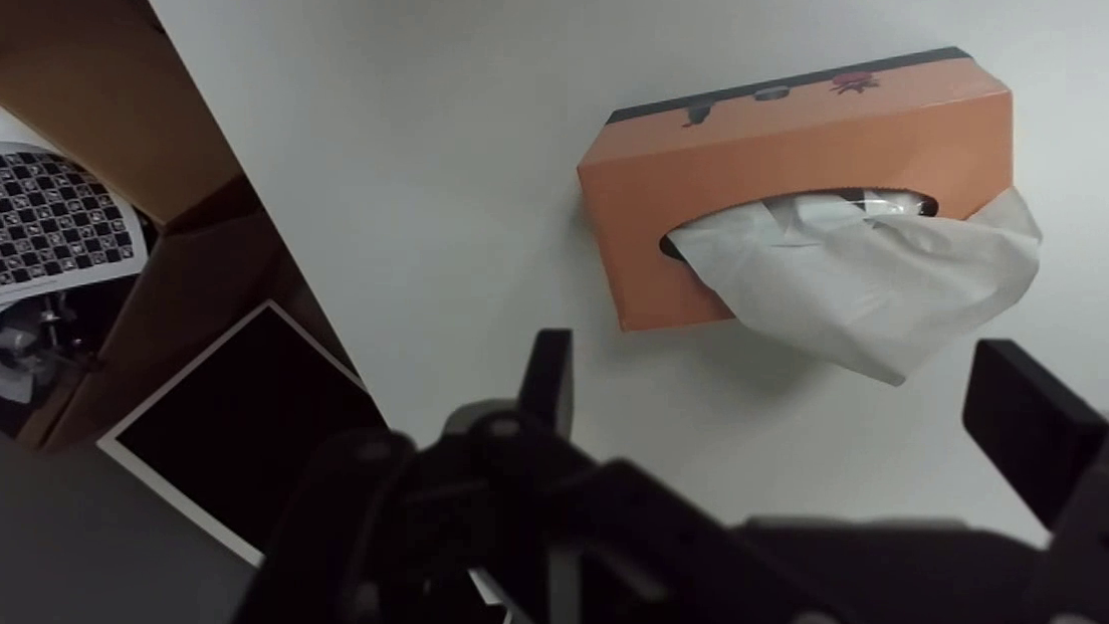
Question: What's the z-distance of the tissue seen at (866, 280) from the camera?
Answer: approx. 38.3 centimetres

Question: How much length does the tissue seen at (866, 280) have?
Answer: approx. 16.2 centimetres

